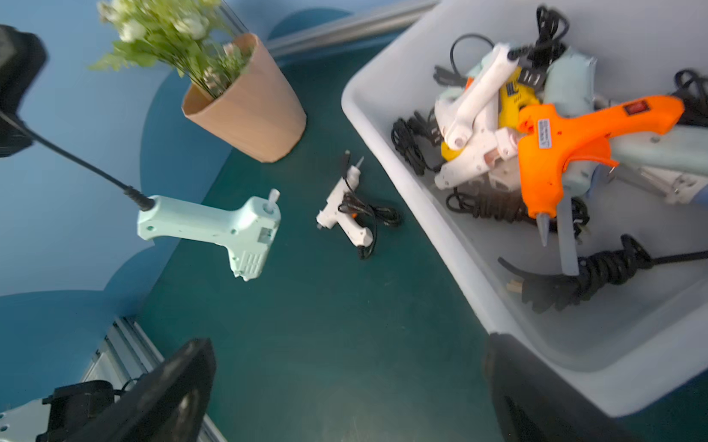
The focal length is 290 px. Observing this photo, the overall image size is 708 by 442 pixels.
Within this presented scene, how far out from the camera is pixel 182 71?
19.56 inches

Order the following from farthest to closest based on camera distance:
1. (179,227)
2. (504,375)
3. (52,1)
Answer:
(52,1) > (179,227) > (504,375)

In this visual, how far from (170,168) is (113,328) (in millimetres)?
364

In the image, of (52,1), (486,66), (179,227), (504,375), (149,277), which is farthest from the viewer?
(149,277)

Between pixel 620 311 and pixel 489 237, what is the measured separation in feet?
0.399

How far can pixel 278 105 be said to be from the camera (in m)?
0.527

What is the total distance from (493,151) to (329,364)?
310 millimetres

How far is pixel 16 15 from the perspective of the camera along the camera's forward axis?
45.6 centimetres

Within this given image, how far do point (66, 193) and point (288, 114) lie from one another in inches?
18.76

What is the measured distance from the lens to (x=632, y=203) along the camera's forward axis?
29.5cm

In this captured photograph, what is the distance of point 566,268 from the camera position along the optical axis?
25.9 cm

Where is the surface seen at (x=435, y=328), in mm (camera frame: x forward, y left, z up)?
(340, -91, -111)

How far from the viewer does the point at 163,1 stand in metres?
0.428

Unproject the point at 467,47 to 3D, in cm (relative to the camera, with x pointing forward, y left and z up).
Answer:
(40.1, -16.2, 23.3)

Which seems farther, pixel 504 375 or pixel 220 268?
pixel 220 268

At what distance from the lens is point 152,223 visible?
0.226 meters

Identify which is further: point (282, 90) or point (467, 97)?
point (282, 90)

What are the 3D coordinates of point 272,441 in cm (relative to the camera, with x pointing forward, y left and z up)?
(38.2, 10.4, -25.6)

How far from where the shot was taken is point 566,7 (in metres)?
0.334

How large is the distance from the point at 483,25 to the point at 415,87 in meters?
0.116

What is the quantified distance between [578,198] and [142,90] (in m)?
0.812

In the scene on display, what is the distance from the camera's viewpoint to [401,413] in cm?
32.4

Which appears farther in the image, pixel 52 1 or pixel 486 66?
pixel 52 1
